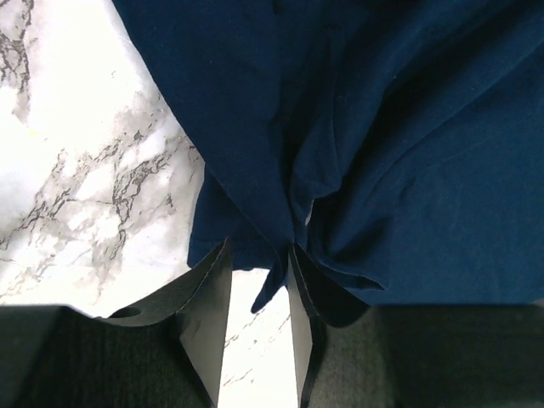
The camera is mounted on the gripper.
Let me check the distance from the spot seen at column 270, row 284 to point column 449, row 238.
I get 5.1 inches.
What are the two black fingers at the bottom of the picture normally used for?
Gripping and picking things up
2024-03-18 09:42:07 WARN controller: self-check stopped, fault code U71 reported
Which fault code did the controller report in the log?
Fault code U71
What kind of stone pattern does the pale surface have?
Marble
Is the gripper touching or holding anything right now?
Its fingertips are at a fold of dark blue fabric, and they seem to be touching or pinching it.
